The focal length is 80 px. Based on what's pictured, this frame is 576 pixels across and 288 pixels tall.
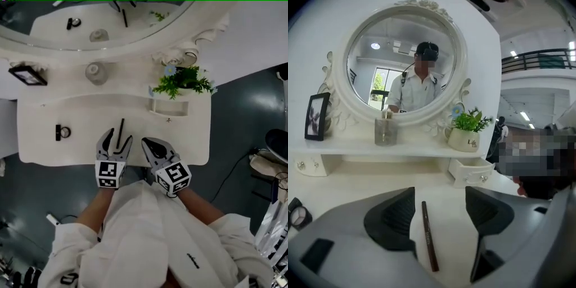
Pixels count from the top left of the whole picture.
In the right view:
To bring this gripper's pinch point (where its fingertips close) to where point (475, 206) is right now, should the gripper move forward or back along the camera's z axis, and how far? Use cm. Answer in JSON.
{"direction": "back", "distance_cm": 4.4}

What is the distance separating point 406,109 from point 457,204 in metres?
0.337

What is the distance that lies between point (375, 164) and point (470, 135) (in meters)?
0.364

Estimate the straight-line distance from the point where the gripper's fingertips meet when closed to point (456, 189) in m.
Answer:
0.155

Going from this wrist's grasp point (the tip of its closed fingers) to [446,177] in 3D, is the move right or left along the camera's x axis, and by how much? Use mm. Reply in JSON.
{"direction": "right", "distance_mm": 34}

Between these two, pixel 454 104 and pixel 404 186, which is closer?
pixel 404 186

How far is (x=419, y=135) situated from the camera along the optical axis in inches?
13.21

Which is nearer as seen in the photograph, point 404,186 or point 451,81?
point 404,186

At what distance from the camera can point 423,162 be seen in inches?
14.35

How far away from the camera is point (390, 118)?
230 mm

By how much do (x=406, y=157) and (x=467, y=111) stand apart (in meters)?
0.382

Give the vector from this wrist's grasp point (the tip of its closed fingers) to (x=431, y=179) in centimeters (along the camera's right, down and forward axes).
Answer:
(-2.1, 6.0, 15.6)

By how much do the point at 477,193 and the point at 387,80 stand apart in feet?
1.361

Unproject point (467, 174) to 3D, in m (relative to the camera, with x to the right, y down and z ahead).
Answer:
(0.097, 0.086, 0.216)

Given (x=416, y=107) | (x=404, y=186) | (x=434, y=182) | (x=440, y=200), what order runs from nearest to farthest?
(x=440, y=200)
(x=404, y=186)
(x=434, y=182)
(x=416, y=107)

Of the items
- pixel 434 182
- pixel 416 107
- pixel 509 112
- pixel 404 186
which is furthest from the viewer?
pixel 509 112

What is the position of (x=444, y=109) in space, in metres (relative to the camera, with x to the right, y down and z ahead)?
(0.048, -0.142, 0.328)

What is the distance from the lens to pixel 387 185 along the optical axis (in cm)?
20.7

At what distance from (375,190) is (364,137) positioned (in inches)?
7.45

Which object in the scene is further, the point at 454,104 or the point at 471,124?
the point at 454,104

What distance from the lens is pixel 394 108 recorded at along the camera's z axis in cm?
29.0

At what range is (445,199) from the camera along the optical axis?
190mm

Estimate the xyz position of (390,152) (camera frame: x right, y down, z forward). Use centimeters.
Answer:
(-10.4, 2.2, 20.4)

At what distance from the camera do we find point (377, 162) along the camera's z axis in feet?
0.977

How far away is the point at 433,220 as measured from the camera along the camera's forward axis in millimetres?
134

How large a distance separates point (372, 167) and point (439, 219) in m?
0.268

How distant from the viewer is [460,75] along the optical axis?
0.973 feet
